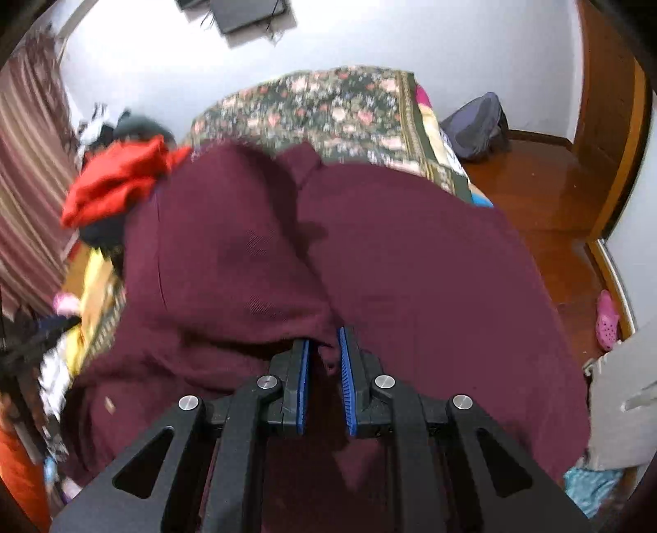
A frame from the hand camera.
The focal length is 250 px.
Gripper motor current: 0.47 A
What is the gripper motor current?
The gripper motor current is 0.47 A.

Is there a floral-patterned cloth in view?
Yes, there is a floral-patterned cloth in view.

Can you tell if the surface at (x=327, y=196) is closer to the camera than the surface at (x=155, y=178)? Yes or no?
yes

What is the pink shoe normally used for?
It is worn on the foot to protect it.

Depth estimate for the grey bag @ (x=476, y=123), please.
About 945 millimetres.

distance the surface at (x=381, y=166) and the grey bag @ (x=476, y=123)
~1188 millimetres

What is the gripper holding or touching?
It is gripping a piece of maroon fabric.

